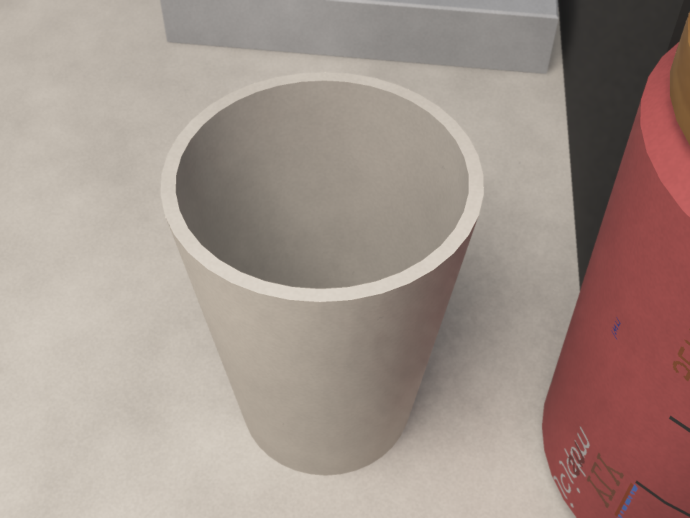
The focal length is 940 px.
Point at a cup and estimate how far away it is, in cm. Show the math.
Pixel: (321, 223)
Edges: (279, 77), (409, 413)
Size in the image = √((409 − 279)² + (413 − 77)²) = 360 px
Physical size ≈ 8.8 cm
Distance = focal length × physical size ÷ size in the image = 940 × 8.8 ÷ 360 = 23.0 cm
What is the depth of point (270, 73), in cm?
34.6
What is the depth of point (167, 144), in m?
0.32
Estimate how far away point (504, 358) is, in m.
0.27
